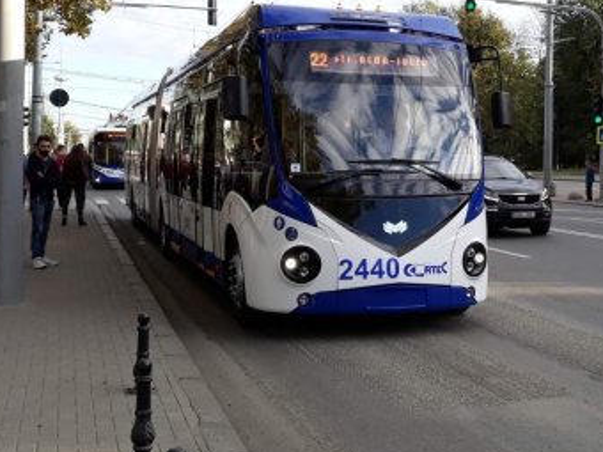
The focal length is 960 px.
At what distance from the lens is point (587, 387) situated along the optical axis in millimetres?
6892

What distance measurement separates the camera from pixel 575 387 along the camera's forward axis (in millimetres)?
6909

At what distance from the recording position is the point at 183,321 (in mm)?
10025

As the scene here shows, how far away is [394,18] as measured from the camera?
9.47 meters

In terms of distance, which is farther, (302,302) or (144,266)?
(144,266)

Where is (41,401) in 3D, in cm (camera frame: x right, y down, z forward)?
(-166, 113, 648)

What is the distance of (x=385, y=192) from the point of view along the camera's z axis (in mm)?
8511

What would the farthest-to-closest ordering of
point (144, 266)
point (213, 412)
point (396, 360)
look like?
point (144, 266) → point (396, 360) → point (213, 412)

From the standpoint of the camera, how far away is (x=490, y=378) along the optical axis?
23.8 feet

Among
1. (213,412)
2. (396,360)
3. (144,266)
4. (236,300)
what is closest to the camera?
(213,412)

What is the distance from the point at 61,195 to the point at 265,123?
1219cm

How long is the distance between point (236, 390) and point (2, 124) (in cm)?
476

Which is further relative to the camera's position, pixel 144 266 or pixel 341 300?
pixel 144 266

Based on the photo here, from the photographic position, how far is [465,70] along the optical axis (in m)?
9.36

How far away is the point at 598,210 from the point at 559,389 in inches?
1033

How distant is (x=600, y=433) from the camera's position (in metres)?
5.77

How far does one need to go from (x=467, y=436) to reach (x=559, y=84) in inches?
2981

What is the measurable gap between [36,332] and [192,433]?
3732 mm

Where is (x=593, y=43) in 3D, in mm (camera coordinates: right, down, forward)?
(17980, -11265, 57425)

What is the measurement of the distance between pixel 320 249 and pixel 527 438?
10.3 ft

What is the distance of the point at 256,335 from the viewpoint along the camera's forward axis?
9105 mm

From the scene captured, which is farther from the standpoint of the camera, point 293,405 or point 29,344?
point 29,344

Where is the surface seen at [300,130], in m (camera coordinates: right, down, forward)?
(-0.01, -0.87, 8.69)
